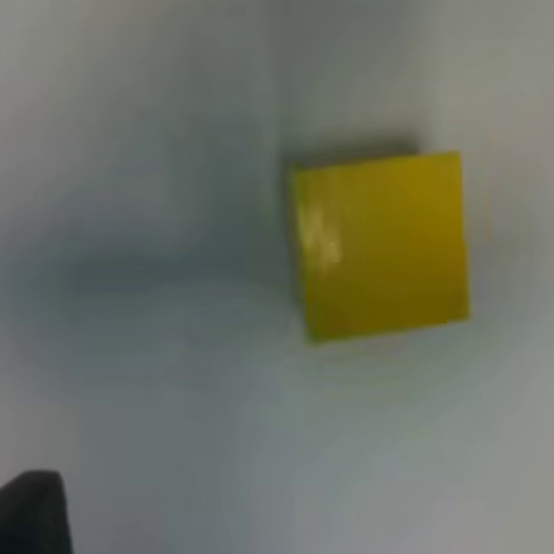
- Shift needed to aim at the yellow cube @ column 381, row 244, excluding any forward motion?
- Right by 0.9 cm, up by 2.0 cm
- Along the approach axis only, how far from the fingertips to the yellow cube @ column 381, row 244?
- 6.7 cm
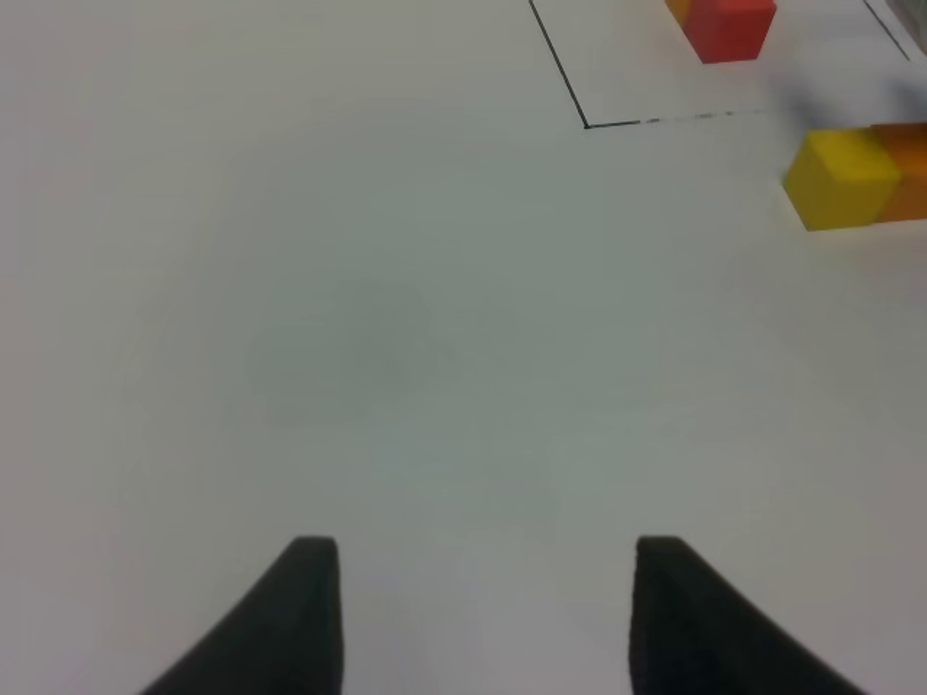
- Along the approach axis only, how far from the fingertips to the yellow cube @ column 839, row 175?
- 37.1 cm
